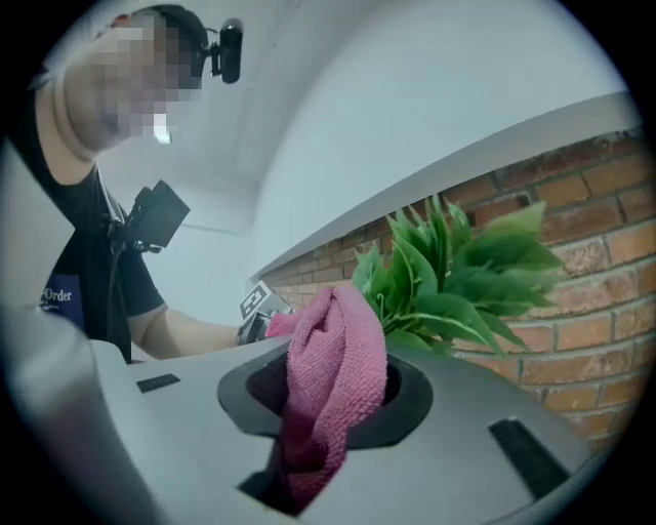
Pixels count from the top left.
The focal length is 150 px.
At what distance from the camera does pixel (x=239, y=136) appear? A rough figure will do.
1.6 metres
At what distance from the camera does pixel (x=312, y=117) appear? A rough figure will do.
0.7 metres
At what distance from the camera does pixel (x=380, y=179) appear? A rough figure will do.
0.3 metres
